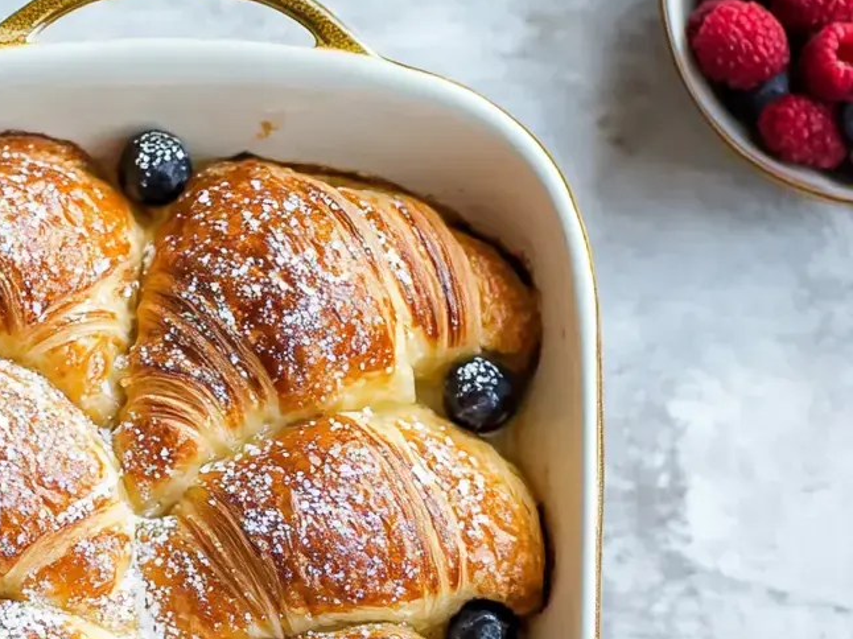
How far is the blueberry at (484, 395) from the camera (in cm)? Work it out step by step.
Edge pixels: (480, 356), (480, 434)
Actual size ≈ 2.1 cm
Size in the image = 434 − 356 = 78 px
Focal length ≈ 3200 px
Depth = focal length × actual size / size in the image = 3200 × 2.1 / 78 = 86.2 cm
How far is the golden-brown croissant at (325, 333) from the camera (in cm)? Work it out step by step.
Edge pixels: (134, 333), (540, 333)
Actual size ≈ 10.5 cm
Size in the image = 540 − 134 = 406 px
Depth = focal length × actual size / size in the image = 3200 × 10.5 / 406 = 82.8 cm
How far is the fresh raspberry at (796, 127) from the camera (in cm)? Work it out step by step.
Edge pixels: (757, 132), (841, 132)
Actual size ≈ 2.3 cm
Size in the image = 841 − 757 = 84 px
Depth = focal length × actual size / size in the image = 3200 × 2.3 / 84 = 87.6 cm
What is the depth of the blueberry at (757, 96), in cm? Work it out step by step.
Edge pixels: (723, 100), (790, 78)
Actual size ≈ 2.0 cm
Size in the image = √((790 − 723)² + (100 − 78)²) = 71 px
Depth = focal length × actual size / size in the image = 3200 × 2.0 / 71 = 90.1 cm
